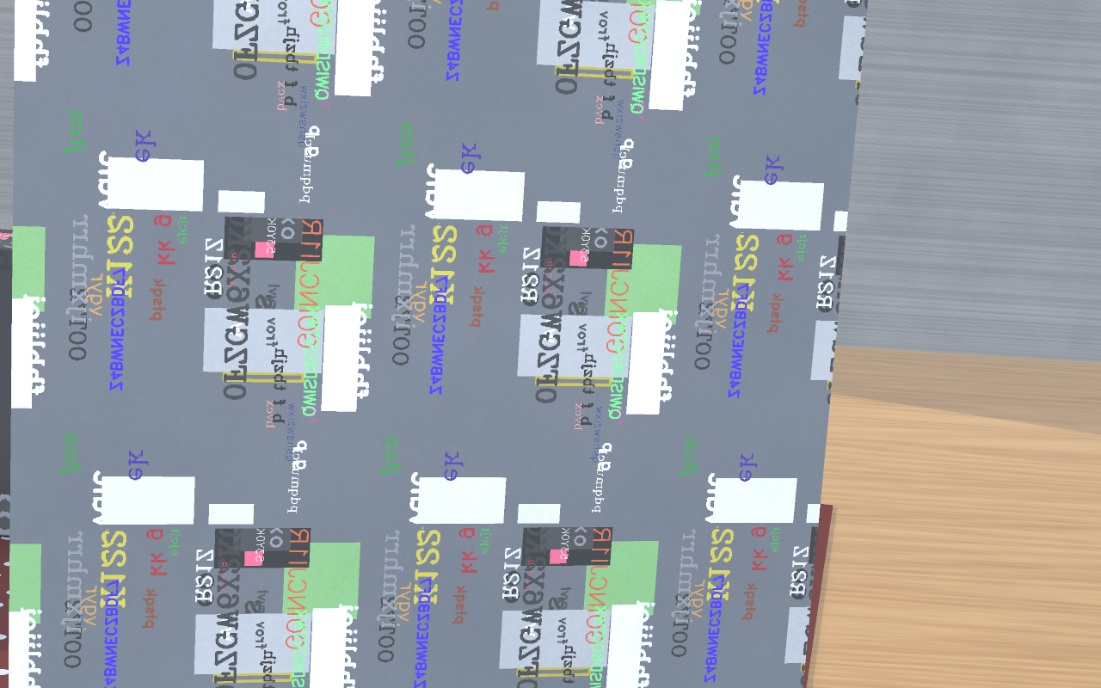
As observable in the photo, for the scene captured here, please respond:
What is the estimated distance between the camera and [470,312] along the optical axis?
38.2 centimetres

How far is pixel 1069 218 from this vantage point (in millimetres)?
1102

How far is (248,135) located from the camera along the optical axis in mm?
366

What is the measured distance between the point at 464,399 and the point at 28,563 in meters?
0.09

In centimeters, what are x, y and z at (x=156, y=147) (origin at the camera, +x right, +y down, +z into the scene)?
(-7.1, -3.5, 36.3)

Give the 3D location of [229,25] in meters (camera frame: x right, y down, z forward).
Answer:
(-0.057, -0.057, 0.361)

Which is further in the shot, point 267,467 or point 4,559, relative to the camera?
point 4,559

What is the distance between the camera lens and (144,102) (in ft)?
1.18

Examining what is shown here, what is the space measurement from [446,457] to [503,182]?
0.177 feet

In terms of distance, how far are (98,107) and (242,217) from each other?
0.03 meters

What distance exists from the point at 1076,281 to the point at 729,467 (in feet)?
2.48

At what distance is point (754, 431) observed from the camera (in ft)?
1.31

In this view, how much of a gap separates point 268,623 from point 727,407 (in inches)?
3.87

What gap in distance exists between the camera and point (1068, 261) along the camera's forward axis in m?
1.11

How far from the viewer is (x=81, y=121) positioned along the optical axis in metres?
0.36

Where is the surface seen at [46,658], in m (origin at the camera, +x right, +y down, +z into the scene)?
(-0.094, 0.059, 0.379)

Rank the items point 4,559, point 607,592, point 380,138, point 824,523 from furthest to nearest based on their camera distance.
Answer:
point 824,523
point 4,559
point 607,592
point 380,138

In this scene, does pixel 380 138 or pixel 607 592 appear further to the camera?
pixel 607 592

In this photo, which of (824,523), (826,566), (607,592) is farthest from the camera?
(824,523)

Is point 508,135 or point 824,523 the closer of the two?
point 508,135

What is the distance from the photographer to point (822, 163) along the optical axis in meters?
0.39

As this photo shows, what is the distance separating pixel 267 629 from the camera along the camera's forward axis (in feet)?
1.27

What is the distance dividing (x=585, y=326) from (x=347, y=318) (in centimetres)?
4.6
